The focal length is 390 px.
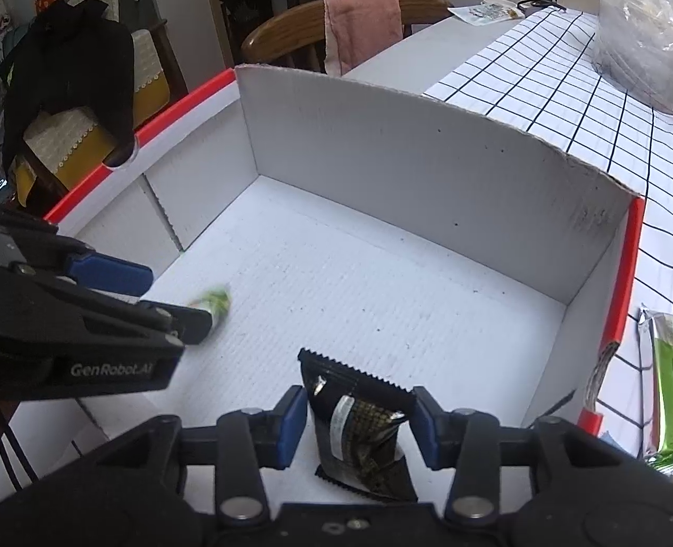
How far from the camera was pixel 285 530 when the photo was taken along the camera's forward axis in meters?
0.050

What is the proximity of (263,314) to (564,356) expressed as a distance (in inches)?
7.46

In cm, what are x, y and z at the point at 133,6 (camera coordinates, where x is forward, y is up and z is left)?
(129.7, 123.4, 93.7)

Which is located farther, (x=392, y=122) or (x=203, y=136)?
(x=203, y=136)

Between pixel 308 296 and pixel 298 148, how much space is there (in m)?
0.116

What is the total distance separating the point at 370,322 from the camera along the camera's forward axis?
24.9cm

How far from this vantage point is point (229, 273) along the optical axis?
28.4cm

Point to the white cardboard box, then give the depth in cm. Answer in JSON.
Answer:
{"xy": [420, 156], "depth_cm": 23.3}

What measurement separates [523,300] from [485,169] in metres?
0.095

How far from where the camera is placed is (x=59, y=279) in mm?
112

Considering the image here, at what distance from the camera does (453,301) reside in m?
0.251

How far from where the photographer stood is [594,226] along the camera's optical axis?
18.2 centimetres

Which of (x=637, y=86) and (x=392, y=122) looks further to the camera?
(x=637, y=86)

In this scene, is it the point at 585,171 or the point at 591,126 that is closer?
the point at 585,171

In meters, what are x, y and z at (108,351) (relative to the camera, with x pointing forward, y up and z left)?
(0.100, -0.021, 0.067)

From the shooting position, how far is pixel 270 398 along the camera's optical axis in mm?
225

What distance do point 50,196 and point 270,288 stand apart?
1.719 m

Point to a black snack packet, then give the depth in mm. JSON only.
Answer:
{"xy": [360, 435], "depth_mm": 126}

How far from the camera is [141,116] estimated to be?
154.9 cm
